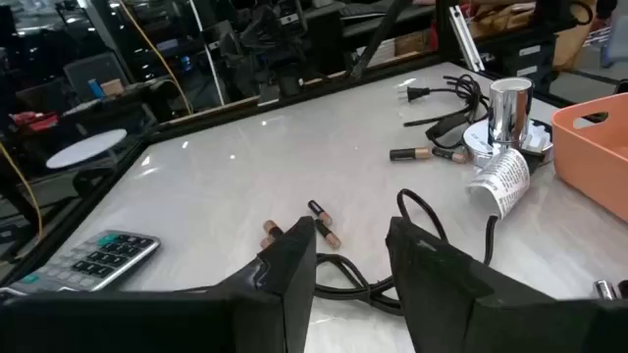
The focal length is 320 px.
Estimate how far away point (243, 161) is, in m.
0.53
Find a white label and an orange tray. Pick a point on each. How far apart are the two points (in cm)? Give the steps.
White label: at (502, 177), depth ≈ 27.4 cm
Orange tray: at (592, 146), depth ≈ 25.6 cm
Offset across the image ≈ 6.7 cm
Depth offset = 27.4 − 25.6 = 1.8 cm
Distance = √(offset across the image² + depth offset²) = √(6.7² + 1.8²) = 6.9 cm
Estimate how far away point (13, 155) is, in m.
1.97
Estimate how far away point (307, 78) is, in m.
0.78
